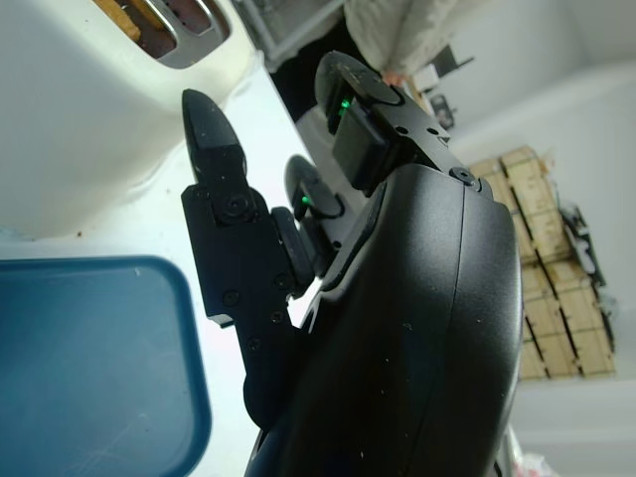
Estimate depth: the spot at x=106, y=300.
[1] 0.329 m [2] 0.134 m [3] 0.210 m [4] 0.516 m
3
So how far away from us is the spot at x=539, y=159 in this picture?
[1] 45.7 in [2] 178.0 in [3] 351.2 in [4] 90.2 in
4
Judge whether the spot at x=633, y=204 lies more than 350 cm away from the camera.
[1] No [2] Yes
1
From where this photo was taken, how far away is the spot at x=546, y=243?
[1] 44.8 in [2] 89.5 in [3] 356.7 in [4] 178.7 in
2
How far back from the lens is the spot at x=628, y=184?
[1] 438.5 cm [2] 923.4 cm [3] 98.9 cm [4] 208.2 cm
4
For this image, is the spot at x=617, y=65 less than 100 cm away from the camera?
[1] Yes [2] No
2
